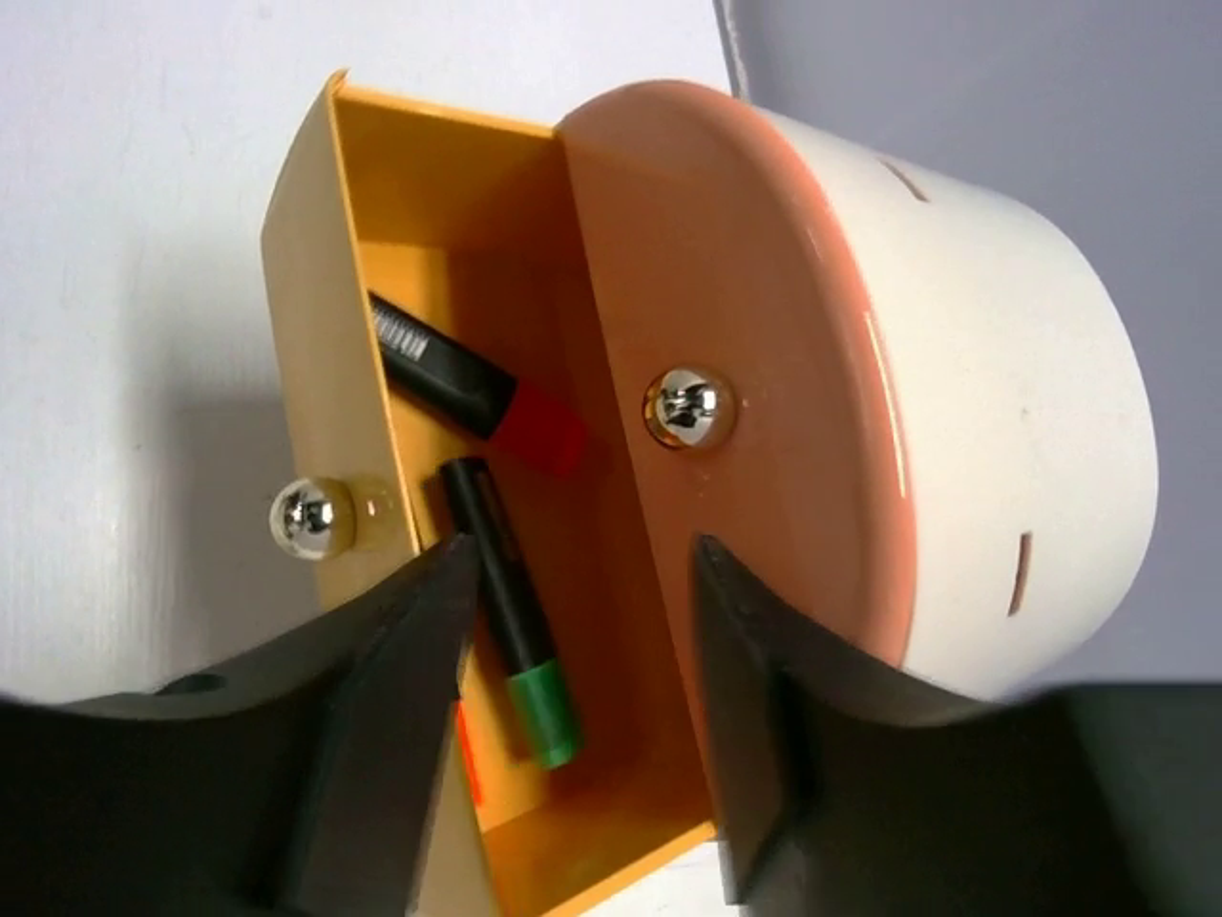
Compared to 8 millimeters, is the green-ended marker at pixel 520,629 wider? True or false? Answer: True.
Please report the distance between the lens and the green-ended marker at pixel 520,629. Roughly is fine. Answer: 25 centimeters.
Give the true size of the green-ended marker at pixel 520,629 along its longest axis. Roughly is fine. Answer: 11 centimeters.
